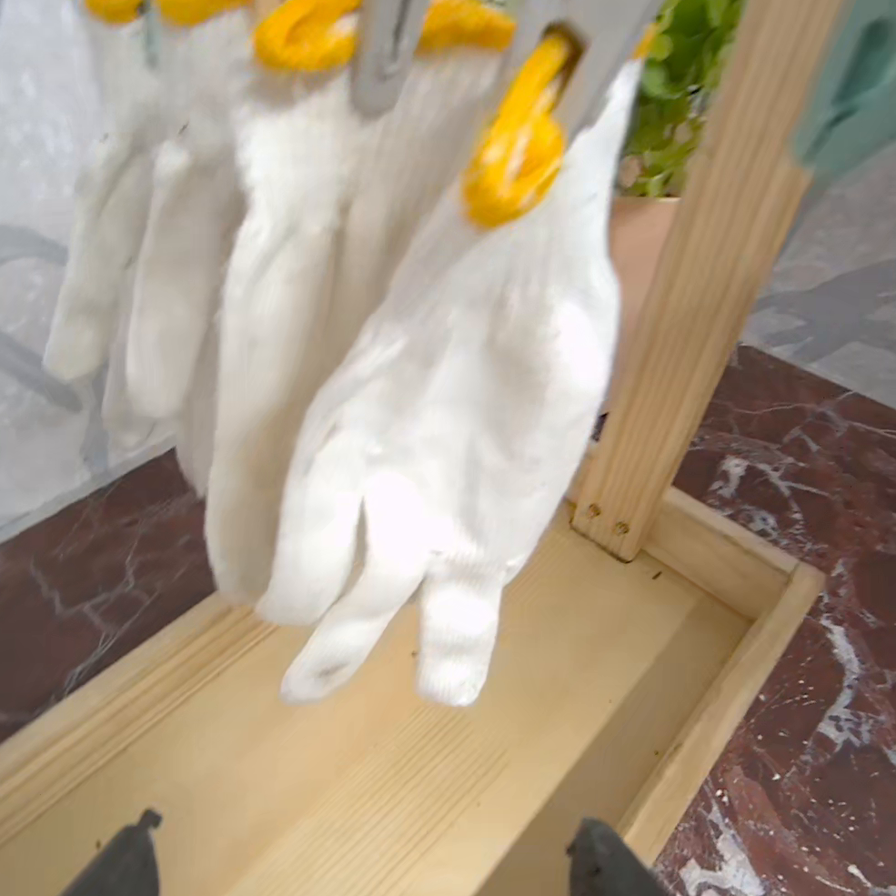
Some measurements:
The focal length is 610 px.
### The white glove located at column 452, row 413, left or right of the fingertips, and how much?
Right: 2.3 centimetres

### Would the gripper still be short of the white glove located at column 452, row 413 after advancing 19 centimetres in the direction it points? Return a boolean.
False

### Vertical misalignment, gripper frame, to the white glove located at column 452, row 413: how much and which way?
Up: 3.8 centimetres

